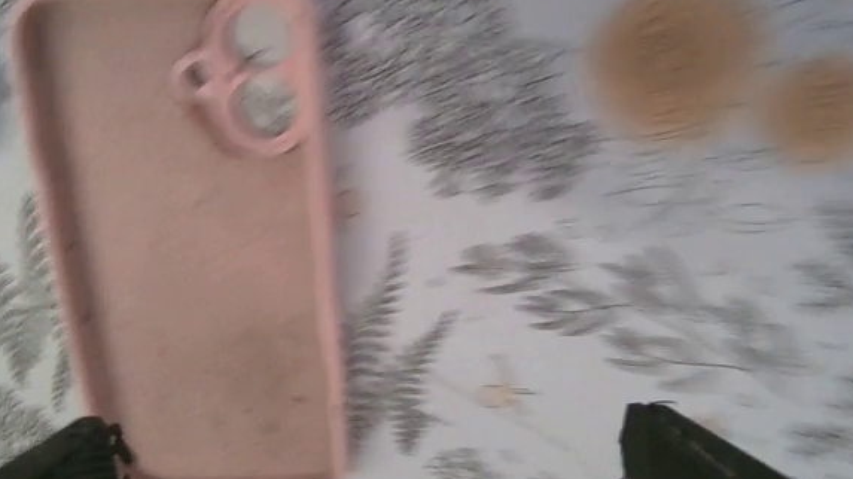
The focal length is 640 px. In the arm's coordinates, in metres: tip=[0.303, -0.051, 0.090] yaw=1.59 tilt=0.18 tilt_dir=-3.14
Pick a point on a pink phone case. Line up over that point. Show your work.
Pink phone case: pixel (182, 198)
Where the gripper would land: (378, 262)
Gap right in the image ≈ -0.054 m
Gap up in the image ≈ 0.019 m
Image right, in the arm's axes = (cos(yaw), sin(yaw)) = (cos(1.59), sin(1.59)) = (-0.019, 1.000)
Image up, in the arm's axes = (-sin(yaw), cos(yaw)) = (-1.000, -0.019)
Move = gap right × image right + gap up × image up = -0.054 × (-0.019, 1.000) + 0.019 × (-1.000, -0.019) = (-0.018, -0.054) m
New position = tip + move = (0.303, -0.051) + (-0.018, -0.054) = (0.285, -0.105) m
Length of the move = √((-0.018)² + (-0.054)²) = 0.057 m
Lined up already (within 0.02 m)? 0.057 ≥ 0.02, so no
